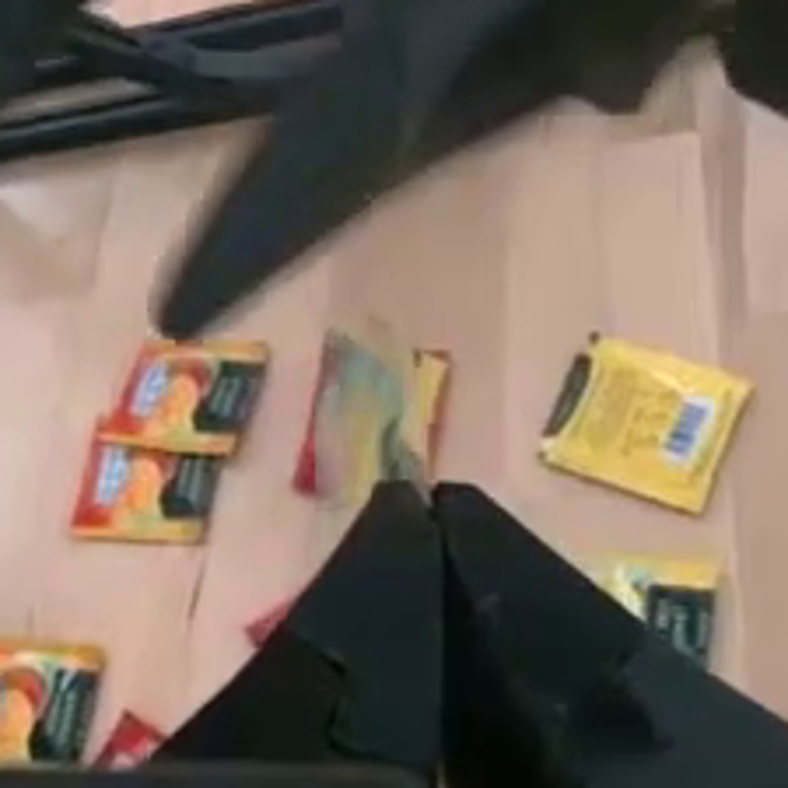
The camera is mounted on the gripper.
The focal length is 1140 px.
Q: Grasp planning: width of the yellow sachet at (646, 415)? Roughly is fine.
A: Roughly 0.07 metres.
